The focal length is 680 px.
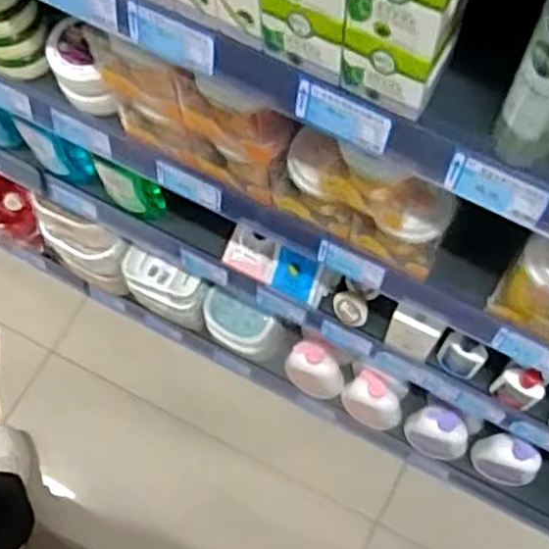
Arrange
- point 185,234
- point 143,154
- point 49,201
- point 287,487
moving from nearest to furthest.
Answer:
point 143,154 → point 185,234 → point 49,201 → point 287,487

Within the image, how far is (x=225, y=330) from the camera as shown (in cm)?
129.3

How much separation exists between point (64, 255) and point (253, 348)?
398mm

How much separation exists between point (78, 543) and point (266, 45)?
115.7 centimetres

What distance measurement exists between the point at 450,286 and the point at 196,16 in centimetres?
38.6

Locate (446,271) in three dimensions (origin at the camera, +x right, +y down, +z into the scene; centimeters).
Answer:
(19.9, -0.2, 79.1)

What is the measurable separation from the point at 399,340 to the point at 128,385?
812 millimetres

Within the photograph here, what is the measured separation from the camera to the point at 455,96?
586 millimetres

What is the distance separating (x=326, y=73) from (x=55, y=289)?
1258 millimetres

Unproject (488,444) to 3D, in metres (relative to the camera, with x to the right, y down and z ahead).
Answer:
(0.377, 0.297, 1.148)

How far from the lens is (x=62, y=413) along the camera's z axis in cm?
155.1

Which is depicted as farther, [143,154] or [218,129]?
[143,154]

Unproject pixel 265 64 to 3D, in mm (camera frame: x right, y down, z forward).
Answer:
(-6, -167, 601)

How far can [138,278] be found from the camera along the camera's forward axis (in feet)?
4.163

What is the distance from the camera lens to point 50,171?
1.150 metres

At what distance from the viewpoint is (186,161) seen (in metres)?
0.839

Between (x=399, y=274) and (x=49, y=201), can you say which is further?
(x=49, y=201)

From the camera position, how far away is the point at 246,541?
138.1 cm

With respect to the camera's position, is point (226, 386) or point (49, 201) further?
point (226, 386)

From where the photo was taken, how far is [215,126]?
750mm

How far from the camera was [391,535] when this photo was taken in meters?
1.362

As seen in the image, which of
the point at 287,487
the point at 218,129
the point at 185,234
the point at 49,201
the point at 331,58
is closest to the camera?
the point at 331,58

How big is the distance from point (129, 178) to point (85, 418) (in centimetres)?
72.3
